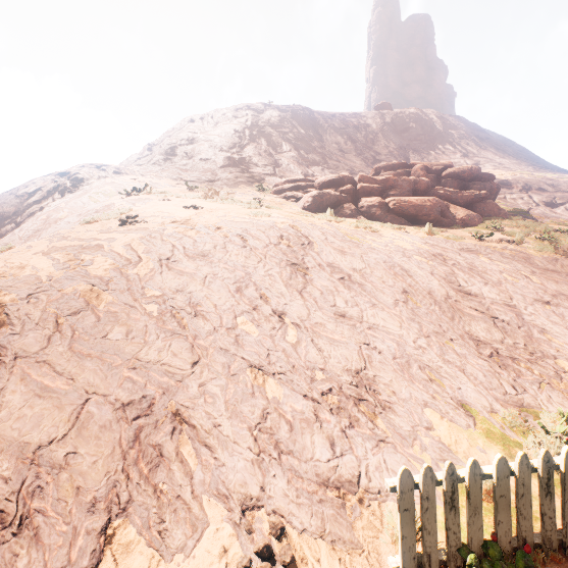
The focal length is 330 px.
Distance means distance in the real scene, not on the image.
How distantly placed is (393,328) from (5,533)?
616 centimetres

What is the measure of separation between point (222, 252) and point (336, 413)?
4443 mm

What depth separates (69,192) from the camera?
60.9ft

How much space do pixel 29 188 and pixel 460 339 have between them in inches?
994

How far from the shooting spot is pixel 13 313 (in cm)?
467

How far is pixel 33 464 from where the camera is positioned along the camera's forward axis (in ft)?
10.3

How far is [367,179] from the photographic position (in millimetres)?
17757

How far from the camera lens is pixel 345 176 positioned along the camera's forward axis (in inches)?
697

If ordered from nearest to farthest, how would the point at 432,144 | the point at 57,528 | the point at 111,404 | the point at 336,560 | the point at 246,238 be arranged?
1. the point at 57,528
2. the point at 336,560
3. the point at 111,404
4. the point at 246,238
5. the point at 432,144

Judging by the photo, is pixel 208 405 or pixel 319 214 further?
pixel 319 214

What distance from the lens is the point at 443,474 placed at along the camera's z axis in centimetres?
309

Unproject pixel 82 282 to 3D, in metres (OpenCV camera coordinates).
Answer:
(-3.59, -0.03, 5.67)

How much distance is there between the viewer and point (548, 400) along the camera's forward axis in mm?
6236

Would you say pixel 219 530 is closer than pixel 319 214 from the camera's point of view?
Yes

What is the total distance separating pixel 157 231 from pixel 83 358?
452cm

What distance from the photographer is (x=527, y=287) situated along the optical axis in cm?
961

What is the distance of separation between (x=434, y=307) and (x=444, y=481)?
536 centimetres

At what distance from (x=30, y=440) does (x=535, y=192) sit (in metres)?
38.8

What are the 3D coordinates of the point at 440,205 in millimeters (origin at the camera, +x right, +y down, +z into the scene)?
(7889, -4030, 16702)

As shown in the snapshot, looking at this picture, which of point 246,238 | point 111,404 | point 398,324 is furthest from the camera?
point 246,238

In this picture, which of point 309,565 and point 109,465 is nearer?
point 309,565

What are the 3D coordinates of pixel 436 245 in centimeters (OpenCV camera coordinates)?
(515, -134, 1118)

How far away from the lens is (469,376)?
6.16 metres
